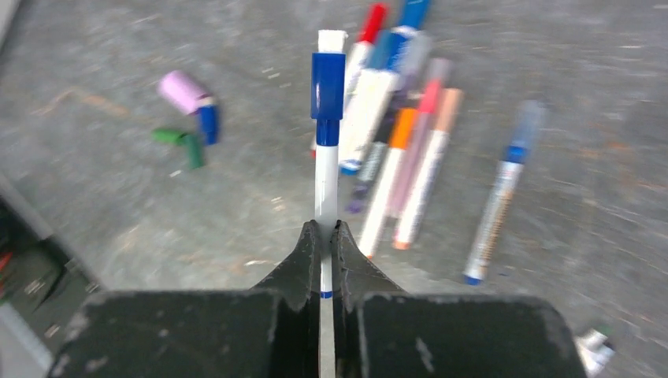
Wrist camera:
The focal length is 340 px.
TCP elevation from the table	12.6 centimetres
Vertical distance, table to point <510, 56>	0.0 centimetres
